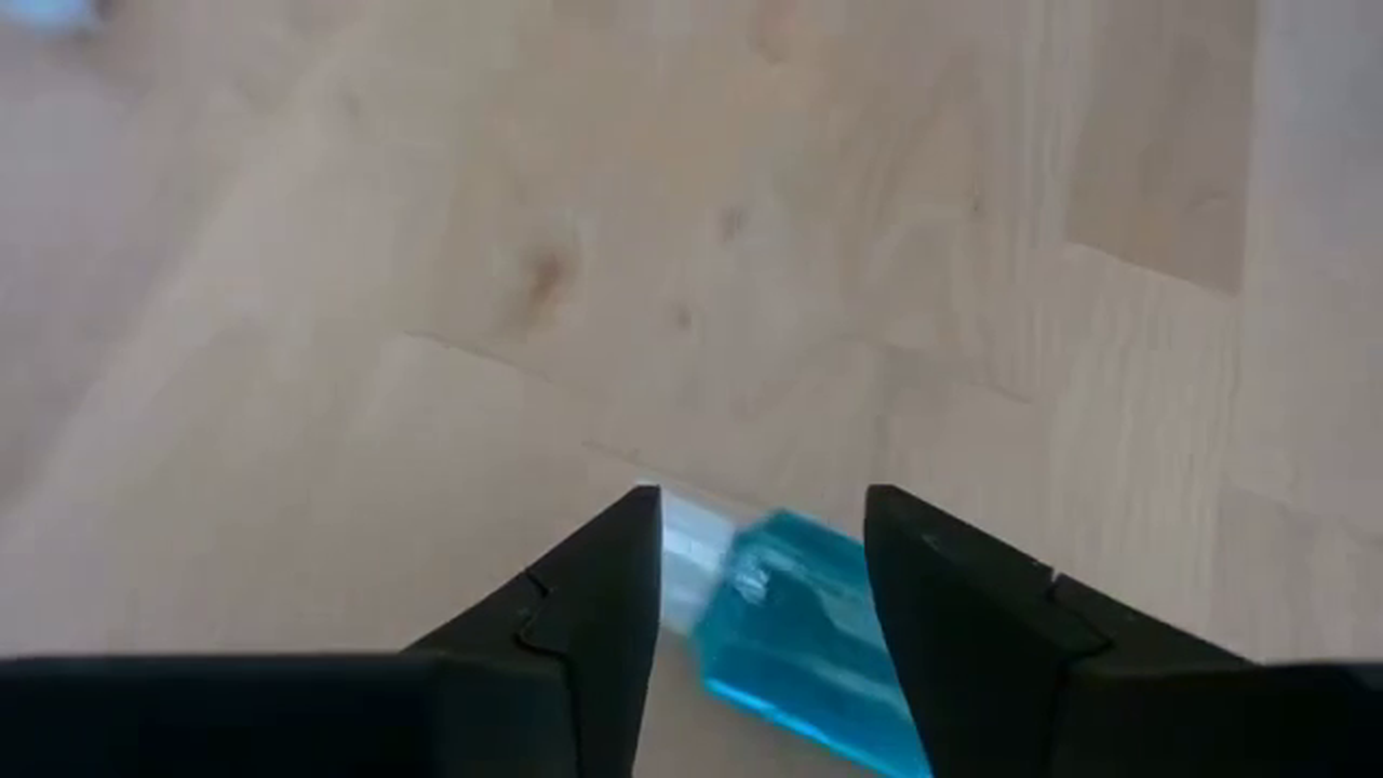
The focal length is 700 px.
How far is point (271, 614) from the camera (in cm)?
13.1
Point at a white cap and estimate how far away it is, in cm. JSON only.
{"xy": [699, 530], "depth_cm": 13.7}
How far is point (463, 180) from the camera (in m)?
0.162
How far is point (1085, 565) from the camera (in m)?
0.151
